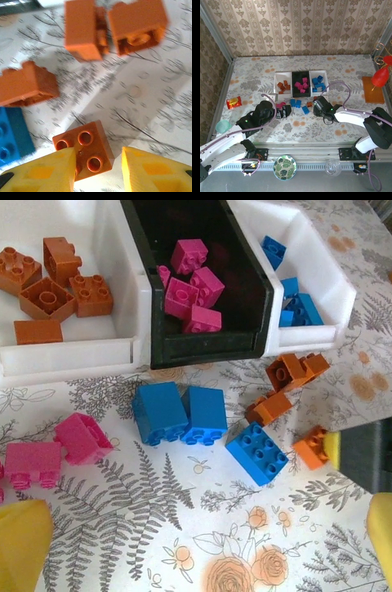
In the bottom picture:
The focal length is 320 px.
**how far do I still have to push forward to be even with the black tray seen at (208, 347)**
0.209 meters in the pointing direction.

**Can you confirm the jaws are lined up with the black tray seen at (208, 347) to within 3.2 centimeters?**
Yes

